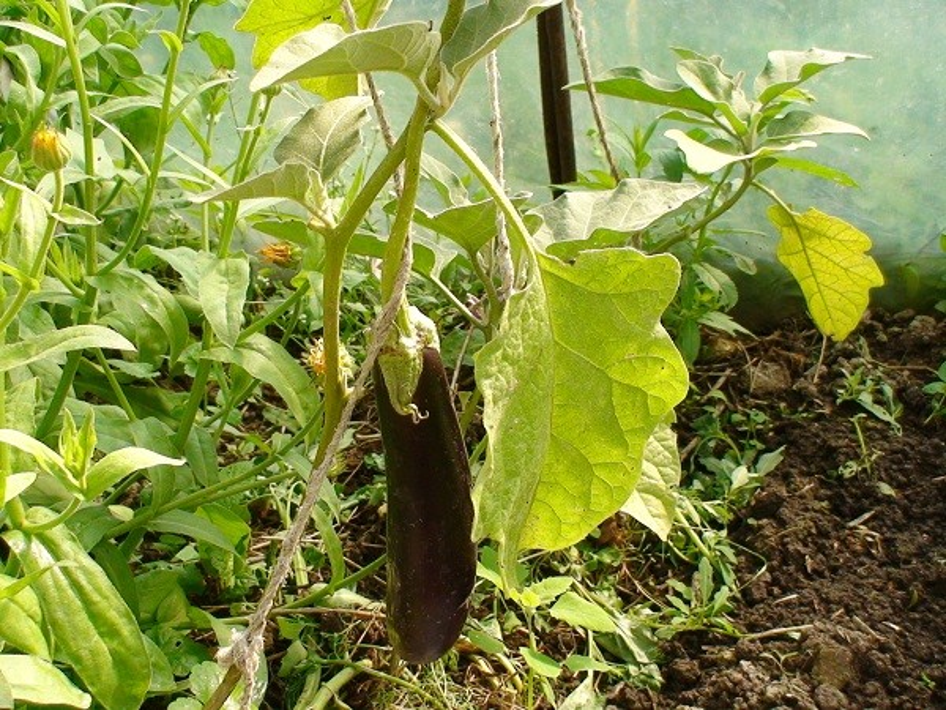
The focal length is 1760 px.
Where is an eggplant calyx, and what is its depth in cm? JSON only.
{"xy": [407, 362], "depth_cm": 101.2}
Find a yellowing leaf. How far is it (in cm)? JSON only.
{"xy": [828, 267], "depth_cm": 136.9}
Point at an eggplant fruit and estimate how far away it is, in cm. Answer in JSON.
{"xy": [428, 518], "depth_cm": 108.2}
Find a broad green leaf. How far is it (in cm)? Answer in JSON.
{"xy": [574, 398], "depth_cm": 96.1}
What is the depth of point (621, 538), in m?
1.539
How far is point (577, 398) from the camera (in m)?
0.961
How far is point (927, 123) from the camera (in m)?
1.807
